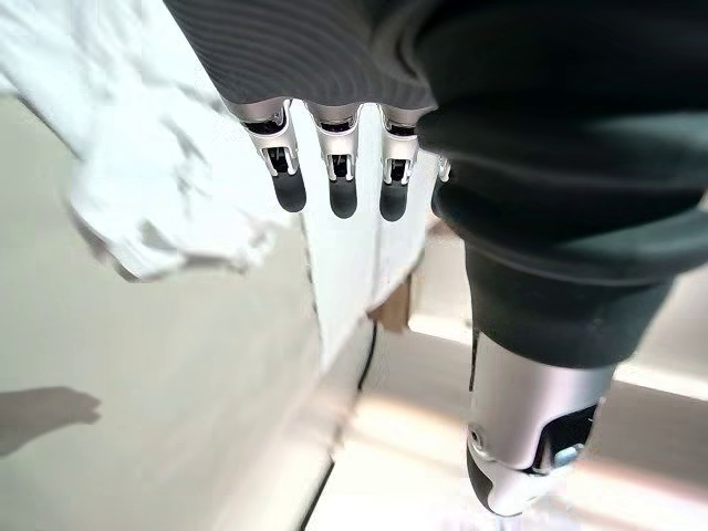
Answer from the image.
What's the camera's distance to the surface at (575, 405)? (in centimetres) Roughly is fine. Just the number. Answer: 7
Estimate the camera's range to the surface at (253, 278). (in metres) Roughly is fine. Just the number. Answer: 0.53
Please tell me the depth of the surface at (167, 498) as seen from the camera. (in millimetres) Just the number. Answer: 500
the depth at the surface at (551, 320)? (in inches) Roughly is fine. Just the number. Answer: 2
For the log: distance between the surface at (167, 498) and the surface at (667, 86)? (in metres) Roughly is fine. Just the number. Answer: 0.65
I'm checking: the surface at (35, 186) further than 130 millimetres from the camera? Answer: yes
